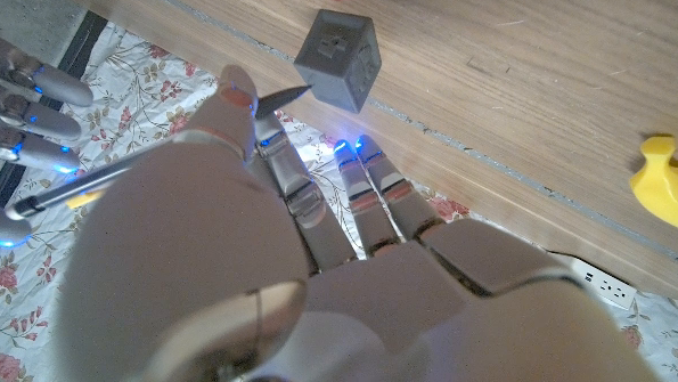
lens-to-block @ x=337, y=61 distance: 21.9 cm
depth reading for the point at x=293, y=135: 61.0 cm
the point at x=119, y=67 camera depth: 64.2 cm
the point at x=426, y=189 depth value: 59.0 cm
the point at x=139, y=23 z distance from camera: 54.0 cm
the point at x=34, y=259 distance to camera: 60.7 cm
depth at the point at x=536, y=224: 45.6 cm
